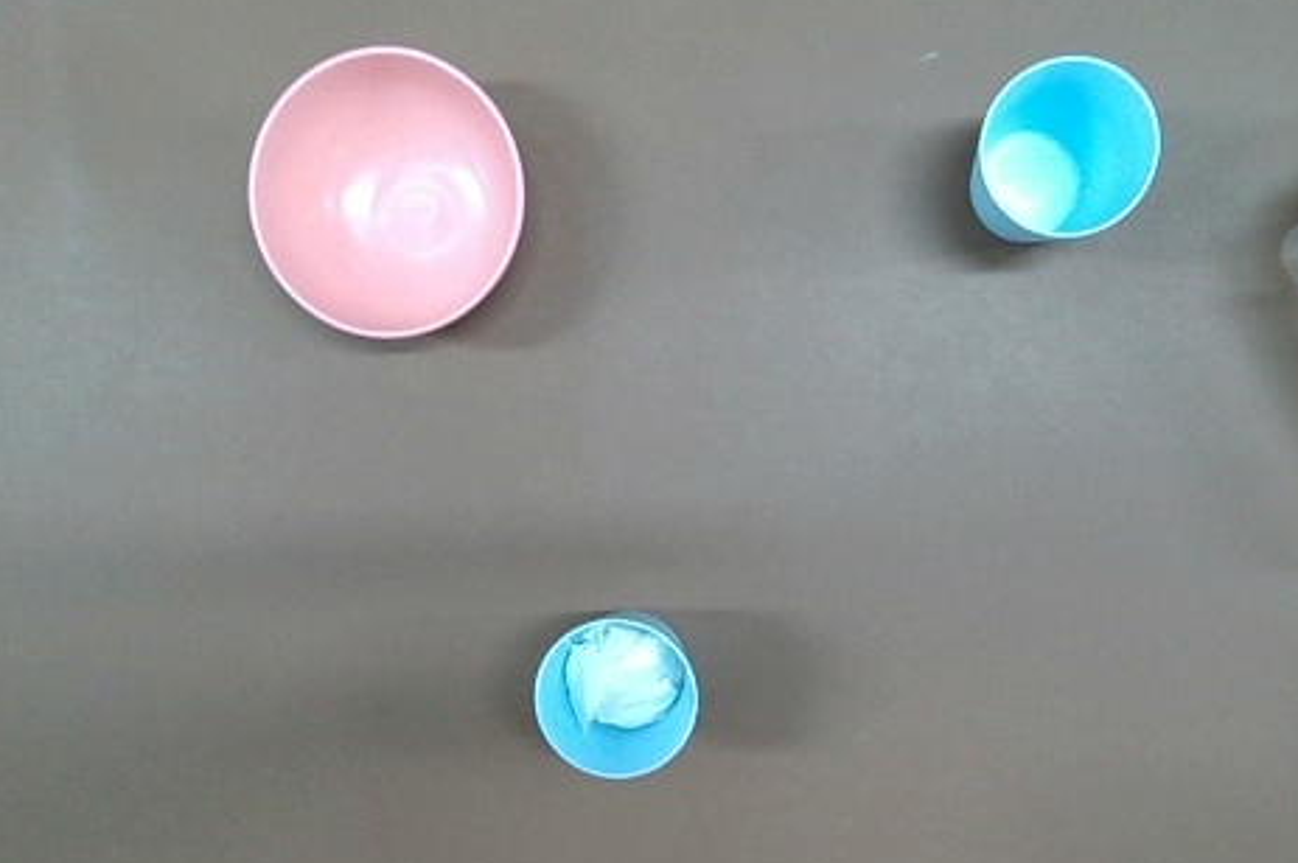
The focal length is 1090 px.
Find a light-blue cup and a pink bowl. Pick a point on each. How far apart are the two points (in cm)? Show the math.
Light-blue cup: pixel (1072, 135), depth: about 52.3 cm
Pink bowl: pixel (388, 191), depth: about 55.4 cm
Gap in the image plane: about 34.1 cm
Depth gap = 55.4 - 52.3 = 3.1 cm
Straight-line distance = sqrt(gap in the image plane^2 + depth gap^2) = sqrt(34.1^2 + 3.1^2) = 34.2 cm
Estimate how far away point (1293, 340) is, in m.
0.545
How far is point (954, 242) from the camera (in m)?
0.550
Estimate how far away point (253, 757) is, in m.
0.607
